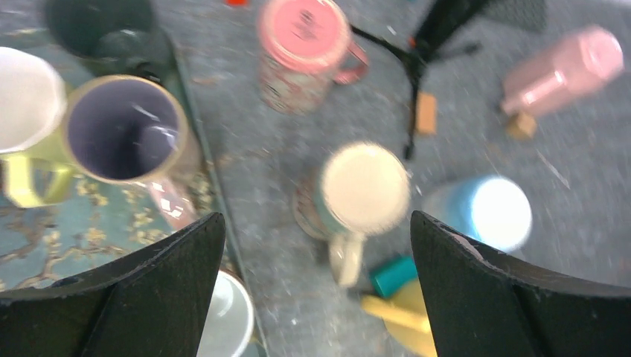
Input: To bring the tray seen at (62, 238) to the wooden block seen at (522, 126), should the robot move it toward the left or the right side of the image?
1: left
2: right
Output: 2
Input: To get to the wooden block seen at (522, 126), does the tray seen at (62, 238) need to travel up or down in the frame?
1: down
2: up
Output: 2
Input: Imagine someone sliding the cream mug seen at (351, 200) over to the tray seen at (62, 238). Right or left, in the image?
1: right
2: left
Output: 2
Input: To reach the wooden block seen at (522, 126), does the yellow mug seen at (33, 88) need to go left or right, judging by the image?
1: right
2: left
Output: 1
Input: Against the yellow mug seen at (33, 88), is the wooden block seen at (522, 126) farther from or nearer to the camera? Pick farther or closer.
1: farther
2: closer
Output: 1
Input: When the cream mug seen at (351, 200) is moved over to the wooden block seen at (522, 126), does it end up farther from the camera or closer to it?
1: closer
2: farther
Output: 2
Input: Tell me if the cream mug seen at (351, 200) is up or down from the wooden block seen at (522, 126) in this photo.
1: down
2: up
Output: 1
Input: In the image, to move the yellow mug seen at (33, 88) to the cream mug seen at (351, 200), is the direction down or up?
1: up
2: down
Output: 2
